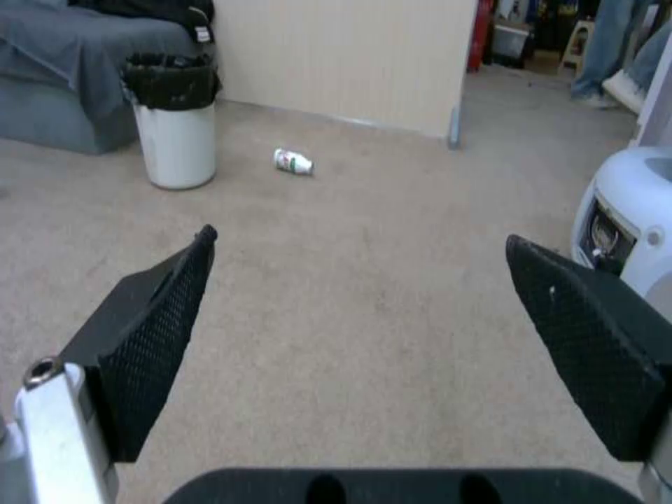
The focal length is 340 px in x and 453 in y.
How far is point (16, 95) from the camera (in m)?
1.114
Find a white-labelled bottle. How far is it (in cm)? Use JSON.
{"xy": [292, 161], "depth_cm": 115.1}
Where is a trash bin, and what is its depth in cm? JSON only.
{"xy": [176, 123], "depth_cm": 92.8}
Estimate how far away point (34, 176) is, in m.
1.005
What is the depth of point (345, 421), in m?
0.508
